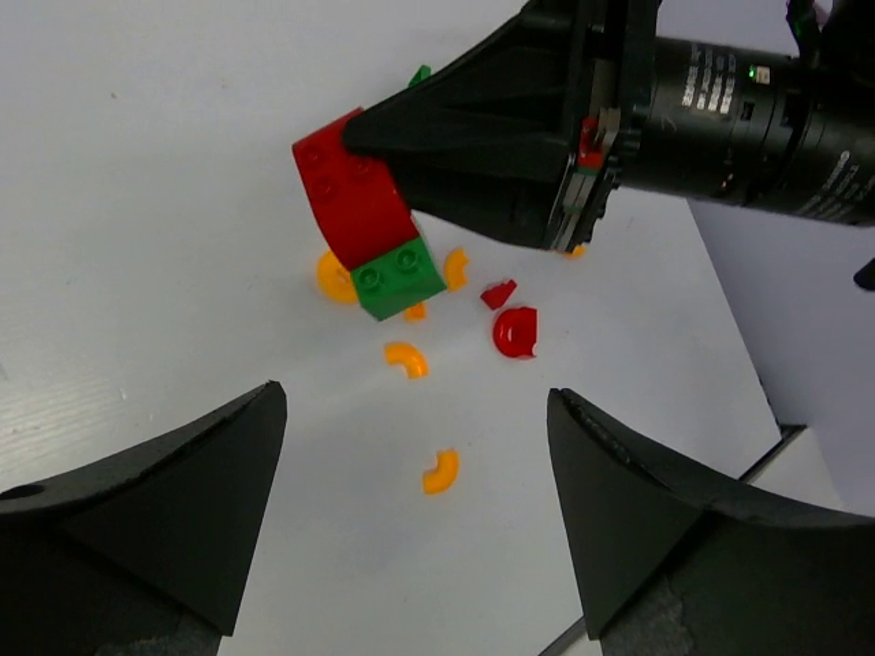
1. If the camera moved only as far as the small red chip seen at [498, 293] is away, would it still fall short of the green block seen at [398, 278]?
no
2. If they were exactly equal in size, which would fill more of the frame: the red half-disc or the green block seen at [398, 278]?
the green block
